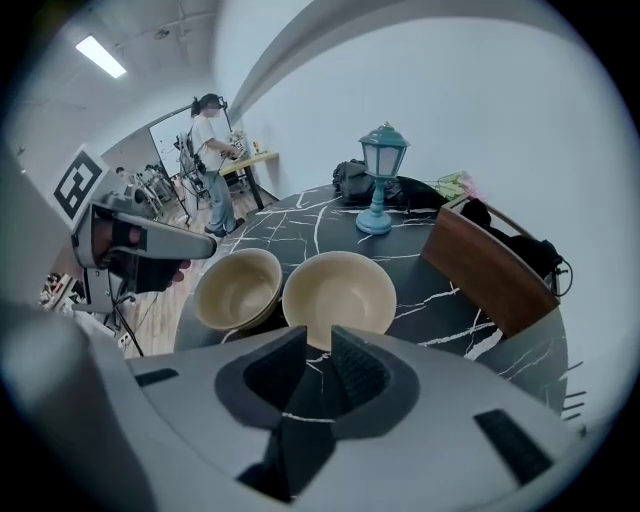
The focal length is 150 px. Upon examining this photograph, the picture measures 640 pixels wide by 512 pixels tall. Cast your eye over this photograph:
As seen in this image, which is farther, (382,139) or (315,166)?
(315,166)

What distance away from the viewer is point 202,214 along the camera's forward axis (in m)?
2.17

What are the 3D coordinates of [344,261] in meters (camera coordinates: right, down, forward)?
(0.032, 0.012, 0.189)

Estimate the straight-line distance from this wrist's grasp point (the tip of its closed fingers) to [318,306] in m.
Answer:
0.07

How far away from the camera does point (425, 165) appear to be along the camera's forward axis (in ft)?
1.39

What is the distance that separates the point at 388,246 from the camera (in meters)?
0.26

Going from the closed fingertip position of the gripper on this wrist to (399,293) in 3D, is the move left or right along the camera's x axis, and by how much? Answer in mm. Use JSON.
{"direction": "right", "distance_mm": 117}

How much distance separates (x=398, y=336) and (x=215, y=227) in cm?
178.2

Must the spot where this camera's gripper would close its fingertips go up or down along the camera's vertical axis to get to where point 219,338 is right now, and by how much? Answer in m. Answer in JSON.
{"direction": "down", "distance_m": 0.064}

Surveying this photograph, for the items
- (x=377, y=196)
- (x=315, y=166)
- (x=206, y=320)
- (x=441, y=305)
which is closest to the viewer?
(x=206, y=320)

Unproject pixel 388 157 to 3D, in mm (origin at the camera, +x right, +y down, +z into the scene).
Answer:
(101, -138, 189)

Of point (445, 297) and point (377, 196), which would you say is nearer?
point (445, 297)

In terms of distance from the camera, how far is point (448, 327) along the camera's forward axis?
0.475 feet

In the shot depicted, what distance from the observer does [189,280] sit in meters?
1.16

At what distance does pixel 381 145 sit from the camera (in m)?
0.18

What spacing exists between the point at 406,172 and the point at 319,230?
1.537 ft

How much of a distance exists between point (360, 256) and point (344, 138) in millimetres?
742

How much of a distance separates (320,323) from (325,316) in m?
0.01

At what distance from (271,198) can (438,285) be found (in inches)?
88.11

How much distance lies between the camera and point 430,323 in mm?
154

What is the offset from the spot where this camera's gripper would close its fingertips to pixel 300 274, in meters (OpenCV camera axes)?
(-0.016, -0.026, 0.070)

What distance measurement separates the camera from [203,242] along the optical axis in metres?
0.13

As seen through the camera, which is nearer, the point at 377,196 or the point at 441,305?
the point at 441,305

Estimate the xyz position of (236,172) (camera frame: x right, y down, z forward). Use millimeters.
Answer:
(-1732, -1655, 2708)

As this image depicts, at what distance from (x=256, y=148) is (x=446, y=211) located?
1.95 m

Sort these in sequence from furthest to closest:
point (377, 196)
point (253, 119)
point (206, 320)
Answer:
point (253, 119)
point (377, 196)
point (206, 320)

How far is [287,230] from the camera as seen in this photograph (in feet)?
1.05
